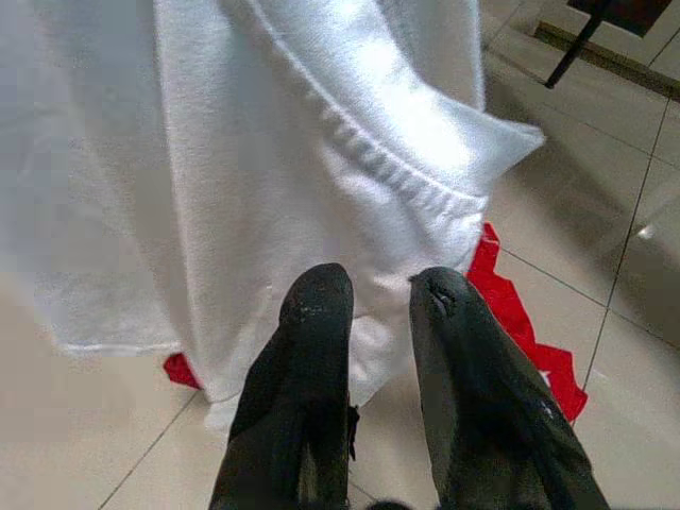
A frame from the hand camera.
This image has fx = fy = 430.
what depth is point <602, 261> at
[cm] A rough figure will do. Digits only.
94
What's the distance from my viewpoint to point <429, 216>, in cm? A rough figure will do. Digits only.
12
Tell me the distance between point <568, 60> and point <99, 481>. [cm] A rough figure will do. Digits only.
134
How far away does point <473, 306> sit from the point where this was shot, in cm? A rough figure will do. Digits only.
8
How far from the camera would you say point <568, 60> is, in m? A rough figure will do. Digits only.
1.08
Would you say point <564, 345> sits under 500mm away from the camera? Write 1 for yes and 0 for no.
0
